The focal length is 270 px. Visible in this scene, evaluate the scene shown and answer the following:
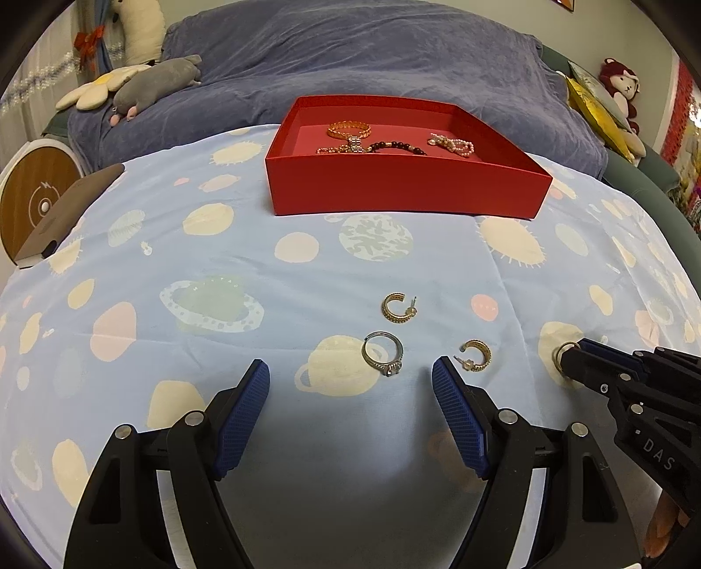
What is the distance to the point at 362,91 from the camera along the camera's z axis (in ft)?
2.039

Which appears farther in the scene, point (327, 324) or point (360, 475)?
point (327, 324)

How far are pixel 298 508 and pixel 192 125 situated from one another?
932 millimetres

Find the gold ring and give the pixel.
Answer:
[563, 352]

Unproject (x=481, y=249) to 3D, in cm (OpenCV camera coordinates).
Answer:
(9.6, -3.4, 18.5)

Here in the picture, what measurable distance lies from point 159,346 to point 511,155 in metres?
0.347

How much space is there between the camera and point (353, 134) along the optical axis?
31.3cm

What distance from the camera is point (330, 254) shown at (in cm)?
17.3

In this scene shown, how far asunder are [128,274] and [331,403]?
179mm

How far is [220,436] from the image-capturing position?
0.222 ft

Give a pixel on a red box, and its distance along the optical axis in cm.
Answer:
[407,192], 19.0 cm

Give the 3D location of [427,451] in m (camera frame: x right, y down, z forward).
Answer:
(0.033, 0.069, 0.102)

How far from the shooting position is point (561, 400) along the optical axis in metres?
0.113

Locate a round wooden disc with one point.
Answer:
[35, 197]

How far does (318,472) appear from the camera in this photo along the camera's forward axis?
9.5 centimetres

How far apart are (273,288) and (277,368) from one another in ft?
0.165

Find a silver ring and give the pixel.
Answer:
(383, 352)

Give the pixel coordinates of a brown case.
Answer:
(65,215)

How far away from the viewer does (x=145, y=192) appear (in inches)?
9.08

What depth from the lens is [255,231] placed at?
0.185m

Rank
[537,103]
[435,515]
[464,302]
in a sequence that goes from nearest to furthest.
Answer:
[435,515]
[464,302]
[537,103]

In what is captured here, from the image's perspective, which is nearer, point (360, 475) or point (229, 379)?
point (360, 475)
